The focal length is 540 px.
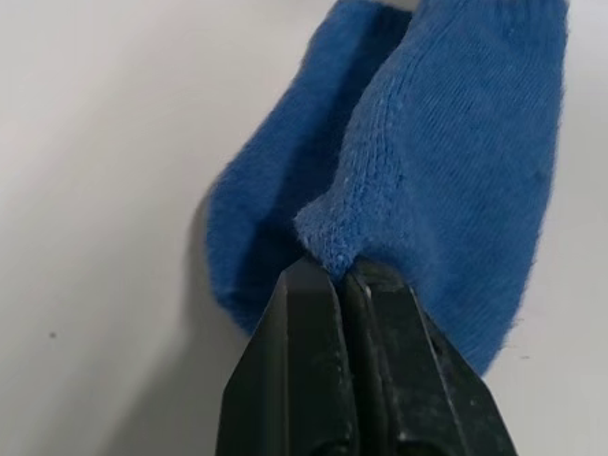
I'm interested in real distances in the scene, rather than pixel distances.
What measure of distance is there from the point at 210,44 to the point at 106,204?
0.072 meters

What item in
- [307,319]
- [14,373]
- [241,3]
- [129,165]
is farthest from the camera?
[241,3]

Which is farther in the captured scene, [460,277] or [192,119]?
[192,119]

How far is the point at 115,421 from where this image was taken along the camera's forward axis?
121 mm

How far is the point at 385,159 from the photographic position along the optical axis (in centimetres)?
9.9

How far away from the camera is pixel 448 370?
6.8cm

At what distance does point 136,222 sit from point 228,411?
92 mm

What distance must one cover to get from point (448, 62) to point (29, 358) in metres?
0.124

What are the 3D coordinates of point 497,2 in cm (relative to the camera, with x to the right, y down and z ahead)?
(5.7, -6.7, 16.1)

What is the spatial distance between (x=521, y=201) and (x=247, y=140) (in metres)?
0.081

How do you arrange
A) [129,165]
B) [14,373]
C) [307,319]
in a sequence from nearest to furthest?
[307,319], [14,373], [129,165]

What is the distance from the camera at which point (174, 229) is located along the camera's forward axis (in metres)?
0.146

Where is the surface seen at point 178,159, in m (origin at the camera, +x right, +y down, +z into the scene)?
(-0.037, -0.020, 0.158)

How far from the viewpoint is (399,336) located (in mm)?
69

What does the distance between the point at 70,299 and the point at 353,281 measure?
0.273 ft

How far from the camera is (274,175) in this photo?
5.95 inches

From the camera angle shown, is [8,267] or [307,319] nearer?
[307,319]

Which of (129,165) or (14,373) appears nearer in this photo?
(14,373)

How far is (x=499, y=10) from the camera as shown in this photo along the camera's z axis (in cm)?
16.1

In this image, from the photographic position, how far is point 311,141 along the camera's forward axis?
162 mm

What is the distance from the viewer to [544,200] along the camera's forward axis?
0.165m

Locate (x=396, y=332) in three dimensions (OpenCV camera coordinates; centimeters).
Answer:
(1.2, 1.3, 6.9)

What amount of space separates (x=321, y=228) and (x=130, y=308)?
0.067m
